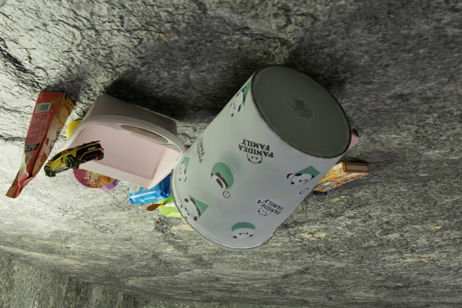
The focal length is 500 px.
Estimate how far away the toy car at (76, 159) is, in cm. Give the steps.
Edges: (43, 168), (103, 149)
Physical size ≈ 12.0 cm
Size in pixels = √((103 - 43)² + (168 - 149)²) = 63 px
Depth = focal length · physical size / size in pixels = 500 · 12.0 / 63 = 95.2 cm
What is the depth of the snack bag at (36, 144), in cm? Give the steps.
Edges: (60, 92), (8, 196)
Physical size ≈ 22.6 cm
Size in pixels = √((60 - 8)² + (196 - 92)²) = 116 px
Depth = focal length · physical size / size in pixels = 500 · 22.6 / 116 = 97.4 cm
